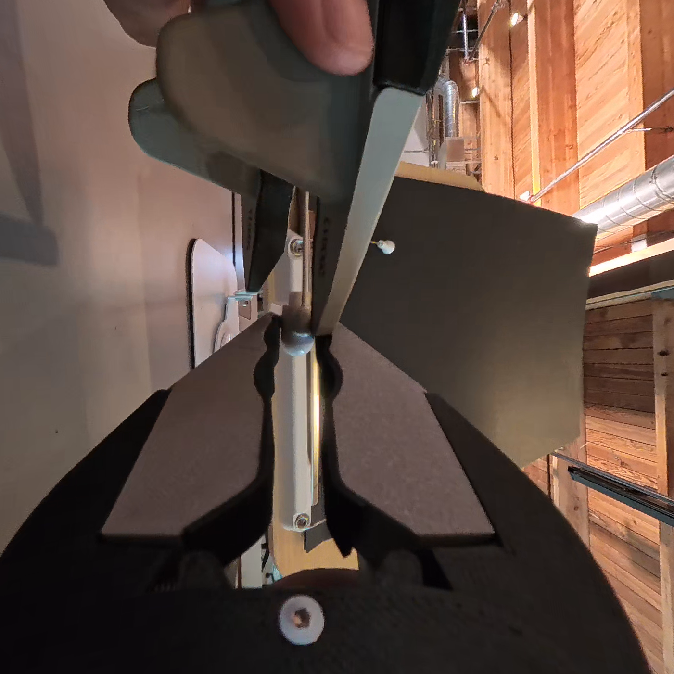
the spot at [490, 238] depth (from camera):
39.3 cm
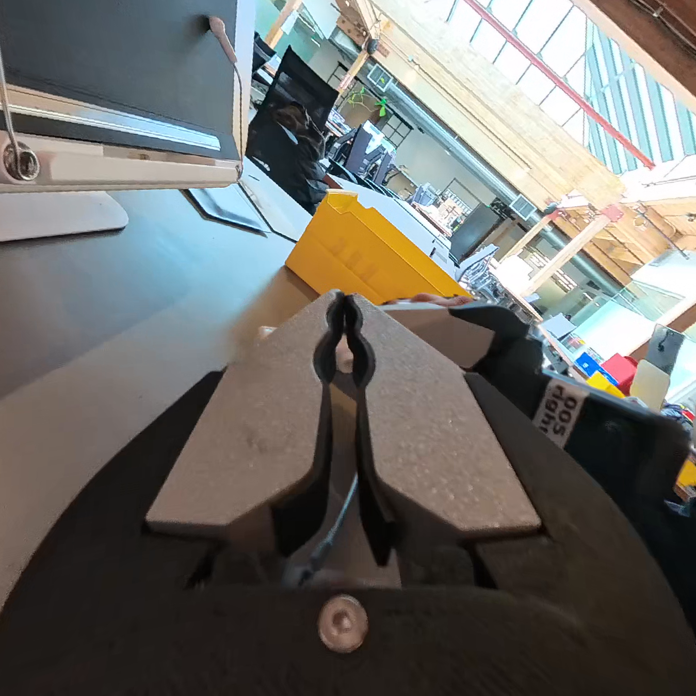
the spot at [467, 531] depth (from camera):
6.5 cm
